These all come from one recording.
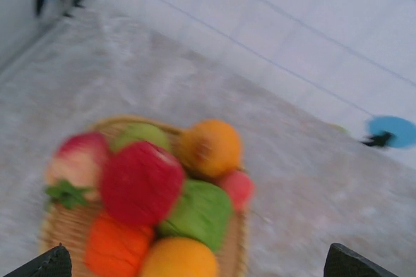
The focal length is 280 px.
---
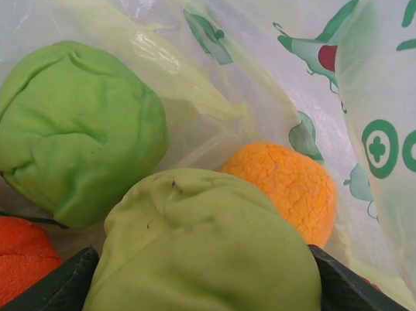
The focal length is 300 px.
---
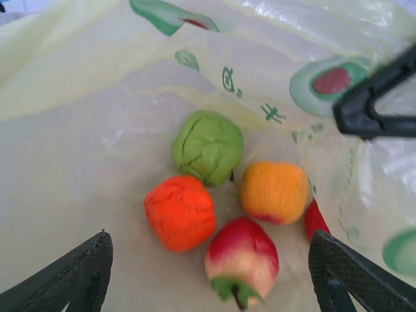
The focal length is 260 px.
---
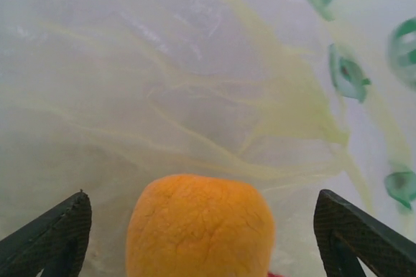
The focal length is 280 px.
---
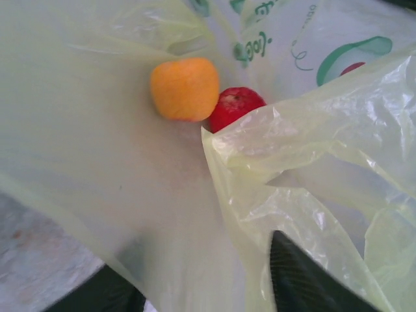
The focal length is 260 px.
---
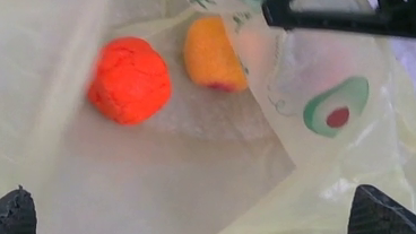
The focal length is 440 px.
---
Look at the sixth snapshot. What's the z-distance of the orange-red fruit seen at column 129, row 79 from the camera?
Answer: 297mm.
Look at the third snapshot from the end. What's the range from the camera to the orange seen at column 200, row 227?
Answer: 128mm.
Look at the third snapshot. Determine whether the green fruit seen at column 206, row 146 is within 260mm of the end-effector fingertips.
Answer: Yes.
